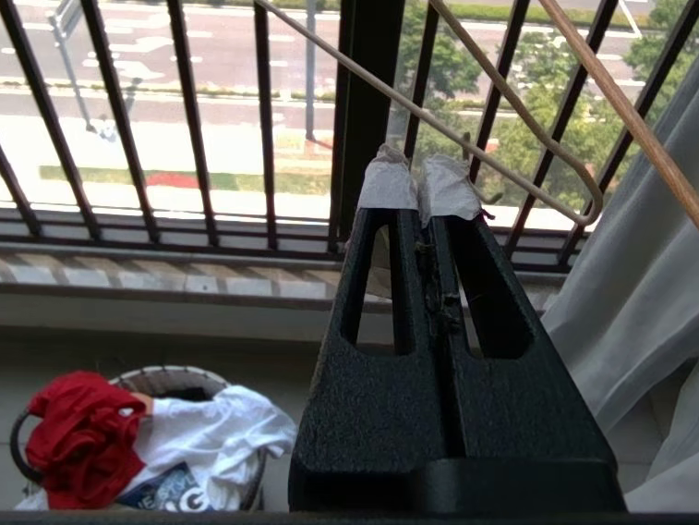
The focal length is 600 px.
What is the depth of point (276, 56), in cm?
98.4
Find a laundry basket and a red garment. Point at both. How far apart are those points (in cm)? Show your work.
Laundry basket: at (186, 383), depth: about 111.2 cm
Red garment: at (79, 452), depth: about 92.2 cm
Offset across the image: about 12.0 cm
Depth offset = 111.2 - 92.2 = 19.0 cm
Distance = sqrt(offset across the image^2 + depth offset^2) = sqrt(12.0^2 + 19.0^2) = 22.5 cm
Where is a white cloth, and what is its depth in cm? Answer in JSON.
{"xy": [202, 438], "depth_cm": 100.0}
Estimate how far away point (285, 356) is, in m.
1.474
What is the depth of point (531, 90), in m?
1.011
